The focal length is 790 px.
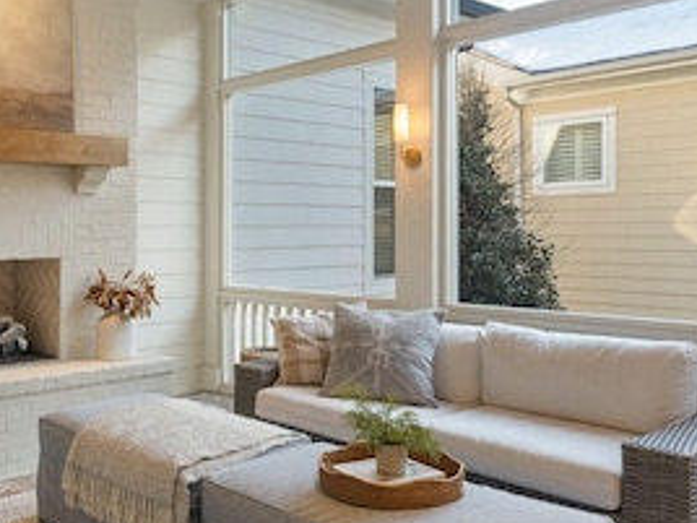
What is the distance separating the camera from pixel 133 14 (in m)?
4.94

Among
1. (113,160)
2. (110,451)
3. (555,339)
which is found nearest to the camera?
(110,451)

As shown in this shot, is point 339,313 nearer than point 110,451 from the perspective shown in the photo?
No

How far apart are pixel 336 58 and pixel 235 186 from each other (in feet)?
4.43

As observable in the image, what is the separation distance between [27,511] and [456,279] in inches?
106

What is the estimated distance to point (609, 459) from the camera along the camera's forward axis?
329 cm

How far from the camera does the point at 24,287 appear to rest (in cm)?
493

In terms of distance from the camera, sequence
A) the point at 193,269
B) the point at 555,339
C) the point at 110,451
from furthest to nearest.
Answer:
the point at 193,269 → the point at 555,339 → the point at 110,451

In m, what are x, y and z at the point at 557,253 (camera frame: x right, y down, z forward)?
(1.07, -0.05, 4.61)

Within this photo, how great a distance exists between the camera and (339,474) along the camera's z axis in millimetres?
2500

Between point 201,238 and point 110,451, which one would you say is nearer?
point 110,451

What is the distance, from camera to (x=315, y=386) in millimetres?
4261

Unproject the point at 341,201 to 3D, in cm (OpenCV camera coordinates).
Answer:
(-9, -47, 620)

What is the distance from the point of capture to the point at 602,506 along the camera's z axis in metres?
3.20

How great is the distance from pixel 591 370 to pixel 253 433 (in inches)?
61.3

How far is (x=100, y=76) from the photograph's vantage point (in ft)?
15.7

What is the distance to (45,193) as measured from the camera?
4.58 m

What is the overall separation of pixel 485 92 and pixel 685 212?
1249 mm

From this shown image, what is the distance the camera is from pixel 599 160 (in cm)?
453

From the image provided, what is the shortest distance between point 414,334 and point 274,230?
7.67 ft

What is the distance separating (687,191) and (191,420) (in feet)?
8.79

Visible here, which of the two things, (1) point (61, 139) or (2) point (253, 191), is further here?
(2) point (253, 191)

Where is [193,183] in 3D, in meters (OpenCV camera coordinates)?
(-1.21, -0.60, 5.99)
